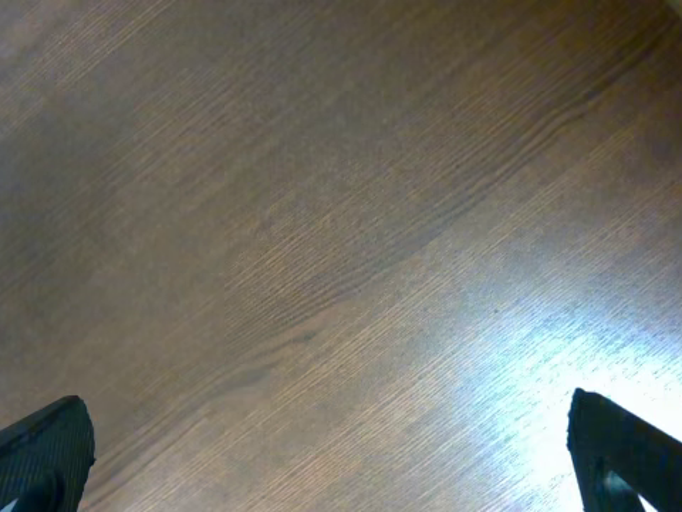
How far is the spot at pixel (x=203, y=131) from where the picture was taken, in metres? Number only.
0.355

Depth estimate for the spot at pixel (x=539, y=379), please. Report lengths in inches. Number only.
13.9

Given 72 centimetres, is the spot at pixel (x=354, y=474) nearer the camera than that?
yes

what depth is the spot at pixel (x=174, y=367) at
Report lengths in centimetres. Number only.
34.5

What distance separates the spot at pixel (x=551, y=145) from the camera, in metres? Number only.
0.363

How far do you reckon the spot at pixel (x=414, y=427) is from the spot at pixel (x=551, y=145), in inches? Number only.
9.4

